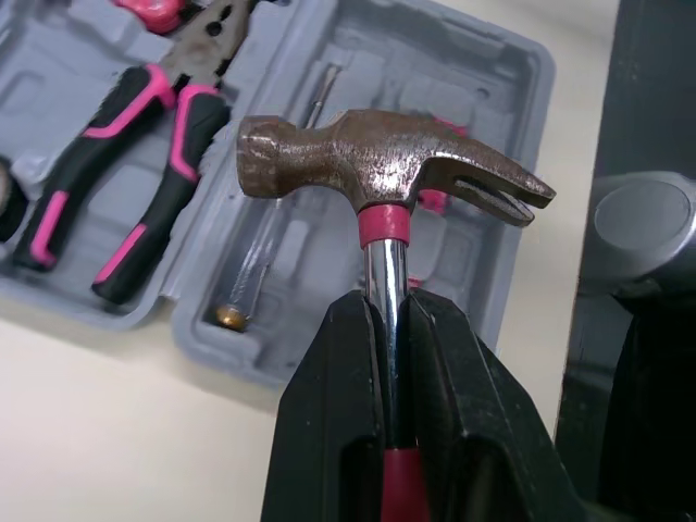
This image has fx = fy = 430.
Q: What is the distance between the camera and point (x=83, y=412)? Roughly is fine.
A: Roughly 6 inches
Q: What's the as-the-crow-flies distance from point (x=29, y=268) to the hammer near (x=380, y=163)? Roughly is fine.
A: Roughly 5 inches
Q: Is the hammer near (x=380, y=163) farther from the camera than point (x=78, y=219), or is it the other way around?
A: Point (x=78, y=219)
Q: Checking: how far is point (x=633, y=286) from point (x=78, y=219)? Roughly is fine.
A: Roughly 13 inches
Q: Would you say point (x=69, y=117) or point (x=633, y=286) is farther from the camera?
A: Point (x=633, y=286)
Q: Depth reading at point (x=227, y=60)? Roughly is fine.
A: Roughly 7 inches
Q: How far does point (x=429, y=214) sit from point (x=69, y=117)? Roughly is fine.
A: Roughly 6 inches
